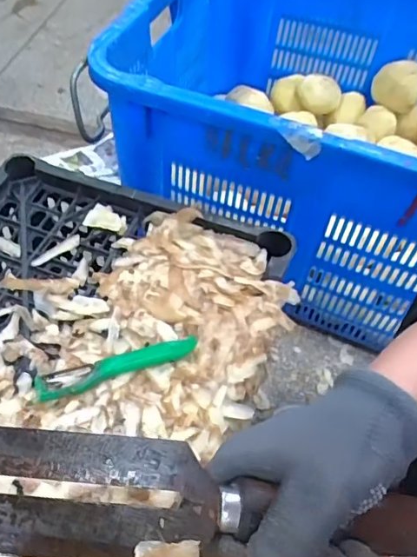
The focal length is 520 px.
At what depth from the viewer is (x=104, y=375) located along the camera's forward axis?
0.46 m

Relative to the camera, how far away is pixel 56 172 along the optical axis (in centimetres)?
64.0

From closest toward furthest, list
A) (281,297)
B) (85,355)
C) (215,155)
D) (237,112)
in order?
(85,355)
(281,297)
(237,112)
(215,155)

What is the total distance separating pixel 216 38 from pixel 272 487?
33.25 inches

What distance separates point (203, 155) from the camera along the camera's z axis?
0.69m

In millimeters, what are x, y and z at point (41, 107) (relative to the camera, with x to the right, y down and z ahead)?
(-370, -369, 1178)

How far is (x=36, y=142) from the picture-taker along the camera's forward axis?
112.5 cm

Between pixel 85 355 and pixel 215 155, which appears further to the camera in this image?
pixel 215 155

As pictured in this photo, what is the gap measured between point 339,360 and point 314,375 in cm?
5.0

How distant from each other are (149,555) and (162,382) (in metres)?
0.28

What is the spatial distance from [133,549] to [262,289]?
1.233 ft

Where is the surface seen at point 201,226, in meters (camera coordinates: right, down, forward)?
(-0.009, -0.055, 0.598)

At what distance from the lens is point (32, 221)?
0.61m

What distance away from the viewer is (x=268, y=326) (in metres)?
0.53

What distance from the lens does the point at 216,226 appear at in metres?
0.60

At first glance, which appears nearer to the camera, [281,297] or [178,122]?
[281,297]

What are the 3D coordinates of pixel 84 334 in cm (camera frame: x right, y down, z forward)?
(-12.3, 5.6, 50.2)

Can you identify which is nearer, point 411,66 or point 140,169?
point 140,169

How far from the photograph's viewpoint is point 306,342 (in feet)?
2.81

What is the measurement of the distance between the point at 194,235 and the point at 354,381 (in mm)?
365

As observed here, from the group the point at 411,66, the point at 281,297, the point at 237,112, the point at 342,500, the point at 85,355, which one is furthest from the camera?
the point at 411,66

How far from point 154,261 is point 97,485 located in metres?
0.37

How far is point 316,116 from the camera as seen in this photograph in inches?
36.94
